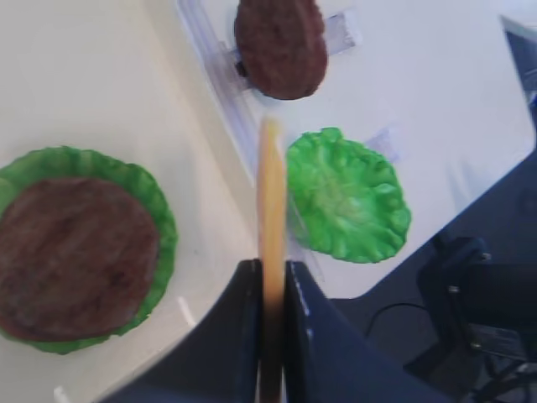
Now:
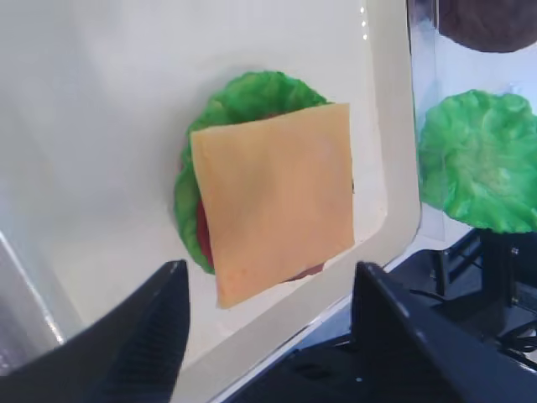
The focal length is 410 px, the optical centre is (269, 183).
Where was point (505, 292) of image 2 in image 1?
[461, 338]
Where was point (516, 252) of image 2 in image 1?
[455, 290]
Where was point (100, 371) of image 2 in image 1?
on the gripper
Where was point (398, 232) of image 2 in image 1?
hidden
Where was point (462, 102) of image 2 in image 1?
[300, 147]
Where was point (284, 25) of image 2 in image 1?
[87, 110]
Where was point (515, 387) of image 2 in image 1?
on the gripper
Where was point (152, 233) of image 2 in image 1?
out of view
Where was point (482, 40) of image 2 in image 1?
[284, 90]
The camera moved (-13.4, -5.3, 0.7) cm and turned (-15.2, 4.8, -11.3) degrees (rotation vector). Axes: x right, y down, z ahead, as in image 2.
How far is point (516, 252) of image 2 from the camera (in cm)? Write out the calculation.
Match in image 1: (455, 290)
Lens distortion: small
With the camera's turn undone = (455, 290) rotated by (15.2, -4.8, 11.3) degrees = (396, 206)
Disparity in x = 396 - 516 = -120 px
Pixels from centre = 396 - 269 = 127 px
Depth = (focal length × move right - pixels from centre × move ahead) / disparity = (410 × (-13.4) - 127 × 0.7) / (-120) = (-5494 - 88.9) / (-120) = -5582.9 / (-120) = 46.5 cm
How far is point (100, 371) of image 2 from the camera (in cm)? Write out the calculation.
Match in image 1: it moves with the camera, so can't triangulate
Depth by eye ≈ 6.5 cm
